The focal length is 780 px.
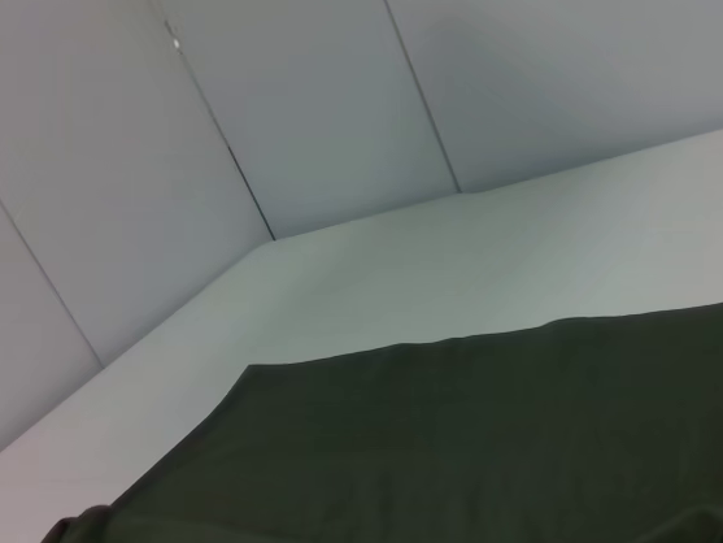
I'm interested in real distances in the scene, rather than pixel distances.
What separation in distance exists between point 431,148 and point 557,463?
26.45 inches

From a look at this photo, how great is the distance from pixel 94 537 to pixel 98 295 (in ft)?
1.660

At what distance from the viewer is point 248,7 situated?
111.0 centimetres

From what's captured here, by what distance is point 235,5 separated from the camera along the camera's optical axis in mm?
1119

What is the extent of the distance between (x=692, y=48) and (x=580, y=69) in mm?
121

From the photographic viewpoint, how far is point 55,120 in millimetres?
1056

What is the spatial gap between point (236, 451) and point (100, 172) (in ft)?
1.921

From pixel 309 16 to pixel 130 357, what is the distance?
51.2 cm

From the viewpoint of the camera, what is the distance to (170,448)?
717mm

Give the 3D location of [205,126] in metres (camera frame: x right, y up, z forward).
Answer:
(-0.244, 0.227, 1.246)

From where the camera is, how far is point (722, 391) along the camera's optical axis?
1.486 feet

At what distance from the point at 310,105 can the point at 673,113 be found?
496mm

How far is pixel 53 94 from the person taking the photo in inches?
41.65

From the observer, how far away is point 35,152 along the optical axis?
103.1 centimetres

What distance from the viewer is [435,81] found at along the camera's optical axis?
1016mm

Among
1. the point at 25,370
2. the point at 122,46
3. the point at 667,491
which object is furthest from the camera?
the point at 122,46

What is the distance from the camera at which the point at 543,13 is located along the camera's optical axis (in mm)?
904

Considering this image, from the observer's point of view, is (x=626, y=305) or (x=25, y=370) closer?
(x=626, y=305)

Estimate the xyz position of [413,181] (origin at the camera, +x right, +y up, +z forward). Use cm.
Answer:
(7.3, 12.7, 110.9)

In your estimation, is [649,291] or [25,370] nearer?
[649,291]

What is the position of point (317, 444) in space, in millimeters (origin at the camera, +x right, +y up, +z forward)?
(-34, -134, 605)

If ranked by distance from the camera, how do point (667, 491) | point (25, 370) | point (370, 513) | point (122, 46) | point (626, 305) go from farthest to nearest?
point (122, 46), point (25, 370), point (626, 305), point (370, 513), point (667, 491)

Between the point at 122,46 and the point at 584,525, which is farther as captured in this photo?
the point at 122,46
